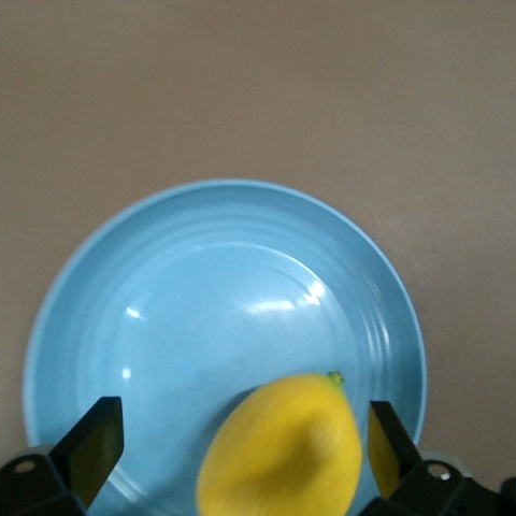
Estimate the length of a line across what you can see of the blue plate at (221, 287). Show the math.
Real span ≈ 19.1 cm
Edge pixels: (24, 405), (399, 279)
Span in pixels = √((399 − 24)² + (405 − 279)²) = 396 px
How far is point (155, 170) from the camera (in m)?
0.239
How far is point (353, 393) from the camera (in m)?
0.227
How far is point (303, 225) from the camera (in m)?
0.234
